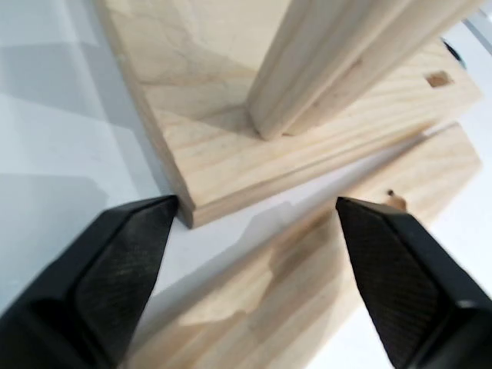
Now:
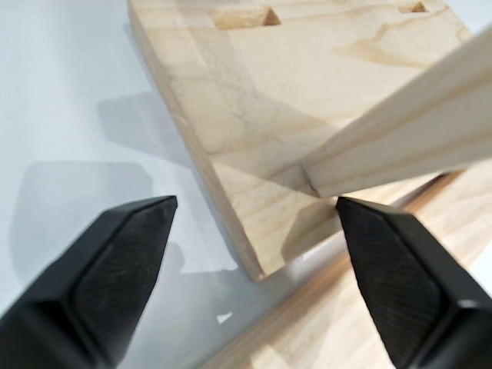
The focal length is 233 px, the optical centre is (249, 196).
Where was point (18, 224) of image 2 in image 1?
out of view
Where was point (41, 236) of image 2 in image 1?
[19, 256]
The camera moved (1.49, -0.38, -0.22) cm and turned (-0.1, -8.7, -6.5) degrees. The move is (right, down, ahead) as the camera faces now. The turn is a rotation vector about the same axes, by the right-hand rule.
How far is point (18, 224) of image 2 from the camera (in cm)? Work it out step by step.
In image 1: out of view, so can't triangulate
Depth by eye ≈ 9.2 cm
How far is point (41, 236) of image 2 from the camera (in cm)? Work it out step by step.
In image 1: (19, 256)
Lens distortion: small
Without the rotation = (19, 256) rotated by (0.1, 8.7, 6.5) degrees = (76, 227)
Disparity in x = 76 - 41 = 35 px
Pixels from centre = 76 - 249 = -173 px
Depth = (focal length * move right - pixels from centre * move ahead) / disparity = (233 * 1.49 - (-173) * (-0.22)) / 35 = (347.17 - 38.06) / 35 = 309.11 / 35 = 8.8 cm
